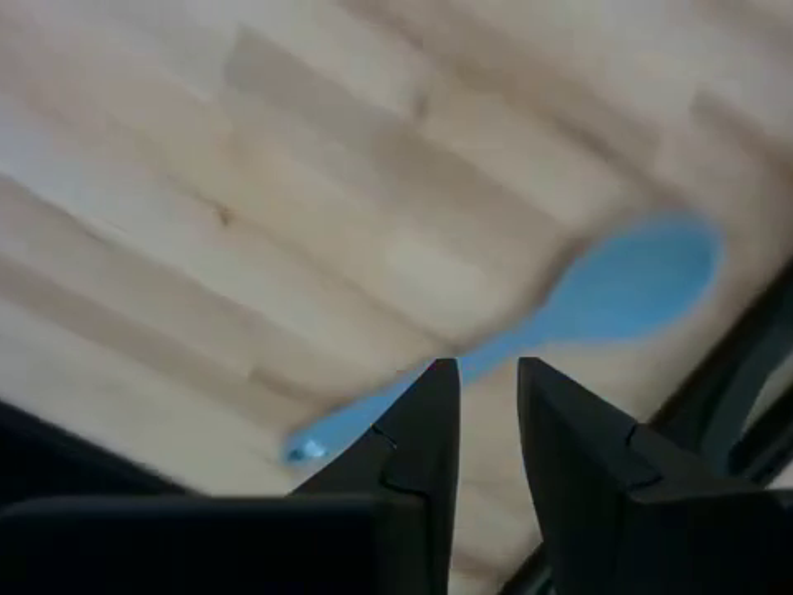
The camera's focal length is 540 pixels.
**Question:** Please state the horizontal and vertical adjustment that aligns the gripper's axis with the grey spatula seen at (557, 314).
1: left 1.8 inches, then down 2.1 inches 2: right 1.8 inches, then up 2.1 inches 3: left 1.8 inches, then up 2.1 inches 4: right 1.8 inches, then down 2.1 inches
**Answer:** 4

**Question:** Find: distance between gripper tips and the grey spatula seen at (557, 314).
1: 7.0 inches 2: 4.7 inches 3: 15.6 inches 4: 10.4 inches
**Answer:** 1

